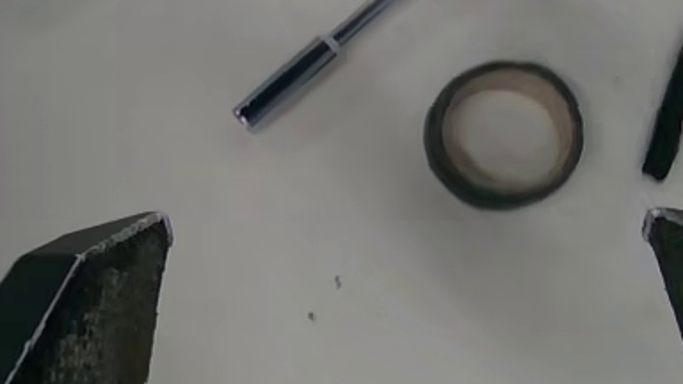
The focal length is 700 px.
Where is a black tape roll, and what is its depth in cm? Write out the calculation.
Location: (461, 175)
Endpoints: (424, 136), (582, 136)
Size in the image = 582 - 424 = 158 px
True size ≈ 4.6 cm
Distance from the camera = focal length * true size / size in the image = 700 * 4.6 / 158 = 20.4 cm
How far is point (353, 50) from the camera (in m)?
0.212
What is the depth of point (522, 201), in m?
0.199
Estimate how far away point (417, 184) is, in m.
0.201
